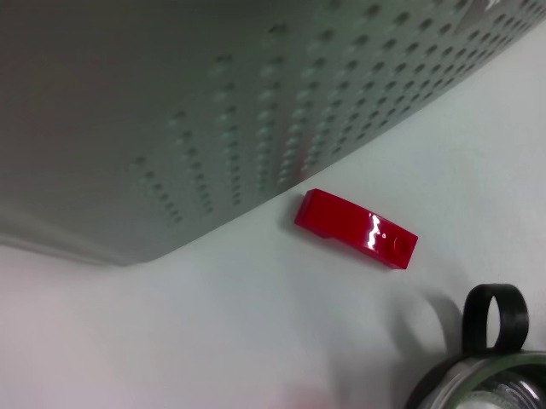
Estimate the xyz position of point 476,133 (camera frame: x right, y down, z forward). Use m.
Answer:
(0.096, -0.034, 0.240)

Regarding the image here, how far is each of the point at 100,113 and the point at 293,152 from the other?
9.5 centimetres

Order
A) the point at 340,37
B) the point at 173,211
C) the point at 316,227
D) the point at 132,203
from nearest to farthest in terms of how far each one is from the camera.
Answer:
the point at 340,37 → the point at 132,203 → the point at 173,211 → the point at 316,227

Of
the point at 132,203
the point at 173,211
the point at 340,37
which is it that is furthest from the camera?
the point at 173,211

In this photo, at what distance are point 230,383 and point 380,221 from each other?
0.297ft

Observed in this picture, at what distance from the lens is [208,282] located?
8.71 inches

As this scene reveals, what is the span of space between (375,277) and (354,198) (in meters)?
0.036

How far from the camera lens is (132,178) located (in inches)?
4.43

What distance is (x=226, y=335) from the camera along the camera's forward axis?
217 millimetres

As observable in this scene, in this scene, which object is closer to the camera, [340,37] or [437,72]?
[340,37]

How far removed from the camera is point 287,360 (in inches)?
8.49

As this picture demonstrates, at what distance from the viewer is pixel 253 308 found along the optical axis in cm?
21.9

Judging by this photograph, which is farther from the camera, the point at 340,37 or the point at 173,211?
the point at 173,211

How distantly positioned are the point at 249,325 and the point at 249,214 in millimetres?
48

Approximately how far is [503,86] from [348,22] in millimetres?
177

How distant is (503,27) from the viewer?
0.590ft

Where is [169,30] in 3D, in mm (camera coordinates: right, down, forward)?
(-13, -24, 69)

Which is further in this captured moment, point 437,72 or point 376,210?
point 376,210

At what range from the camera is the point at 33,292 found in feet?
0.715

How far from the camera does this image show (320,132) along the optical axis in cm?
16.5

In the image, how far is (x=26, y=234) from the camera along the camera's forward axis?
0.111m

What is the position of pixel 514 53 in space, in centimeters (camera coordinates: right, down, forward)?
(11.7, -7.4, 25.0)

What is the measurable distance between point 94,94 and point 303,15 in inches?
1.42
